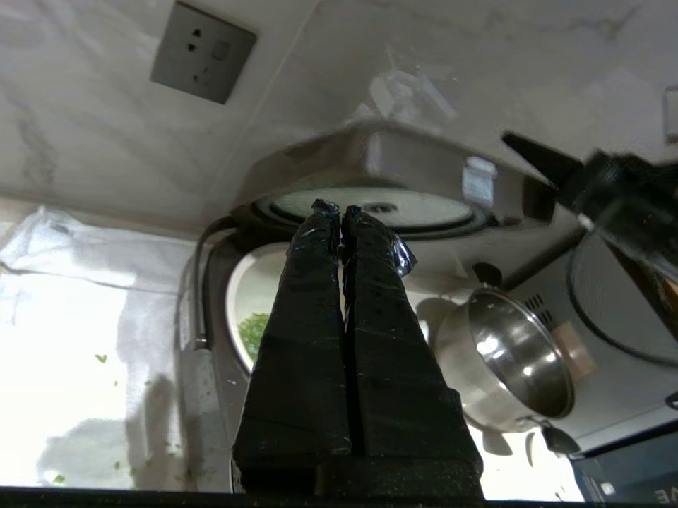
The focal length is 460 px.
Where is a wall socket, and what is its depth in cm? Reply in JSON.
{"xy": [202, 53], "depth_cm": 50.5}
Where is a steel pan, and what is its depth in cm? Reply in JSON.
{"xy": [510, 360], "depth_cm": 88.5}
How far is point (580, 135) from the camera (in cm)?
75.0
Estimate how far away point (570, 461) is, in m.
0.832
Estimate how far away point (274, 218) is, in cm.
53.9
